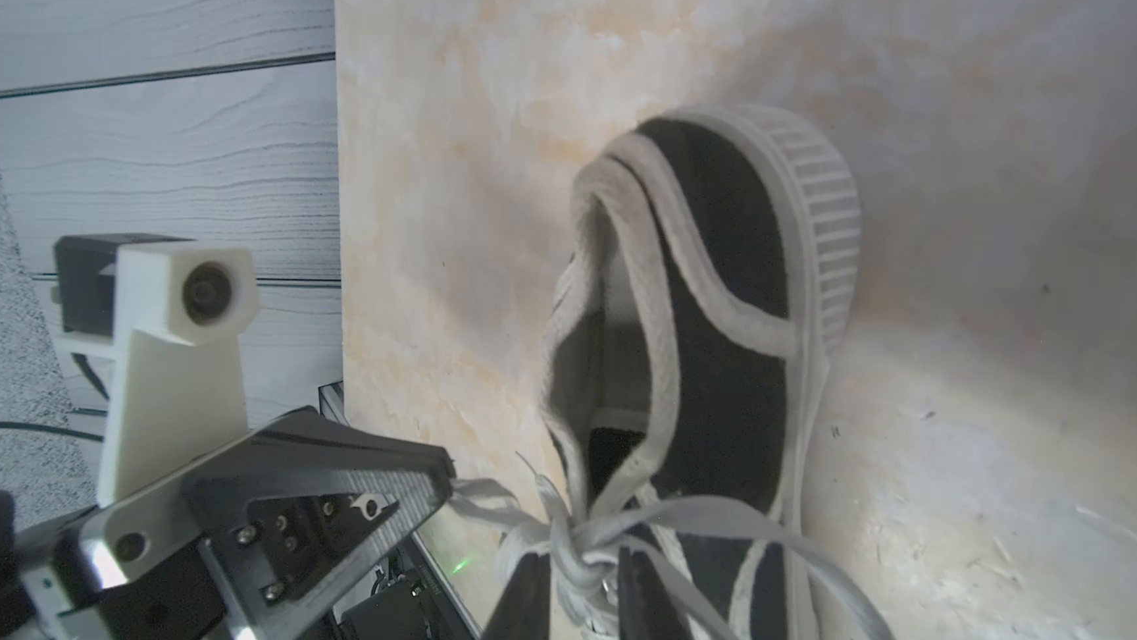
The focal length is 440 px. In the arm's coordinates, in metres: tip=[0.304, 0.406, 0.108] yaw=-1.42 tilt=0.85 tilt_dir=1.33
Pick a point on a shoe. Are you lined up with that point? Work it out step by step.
Shoe: at (709, 278)
Spot straight below the gripper: (773, 428)
Gap right in the picture ≈ 0.012 m, ignoring height (the point only appears left of the landing spot because of the viewpoint)
Gap up in the picture ≈ 0.055 m
Picture right, in the arm's axes = (cos(yaw), sin(yaw)) = (cos(-1.42), sin(-1.42)) = (0.150, -0.989)
Picture up, in the arm's axes = (-sin(yaw), cos(yaw)) = (0.989, 0.150)
Move = gap right · picture right + gap up · picture up = 0.012 · (0.150, -0.989) + 0.055 · (0.989, 0.150) = (0.056, -0.004) m
Goal = tip + move = (0.304, 0.406) + (0.056, -0.004) = (0.360, 0.402) m
Distance to move = √(0.056² + (-0.004)²) = 0.056 m
Lined up (within 0.02 m)? 0.056 ≥ 0.02, so no
